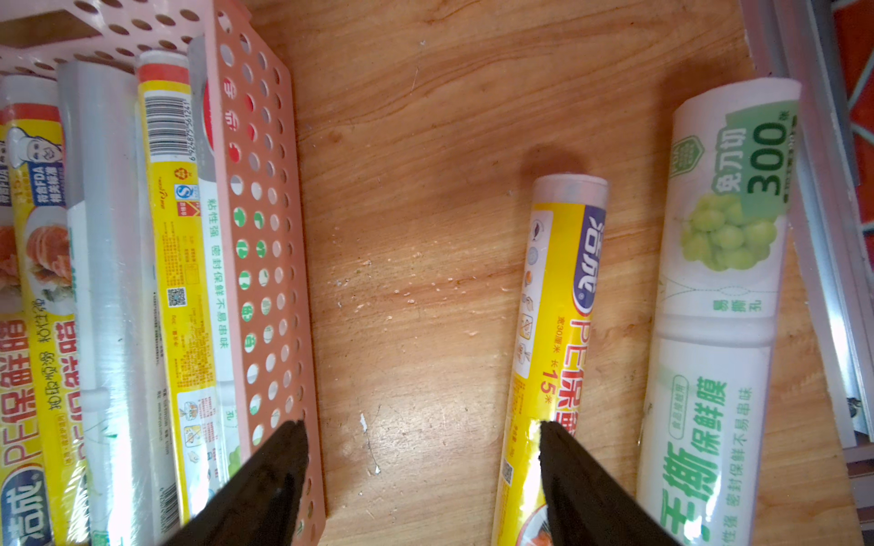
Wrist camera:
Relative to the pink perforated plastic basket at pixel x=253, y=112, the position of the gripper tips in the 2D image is lower.
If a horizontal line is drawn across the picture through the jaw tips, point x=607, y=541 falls below it.
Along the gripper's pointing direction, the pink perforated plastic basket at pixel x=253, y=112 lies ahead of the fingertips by 12.1 cm.
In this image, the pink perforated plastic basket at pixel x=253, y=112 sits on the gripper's left.
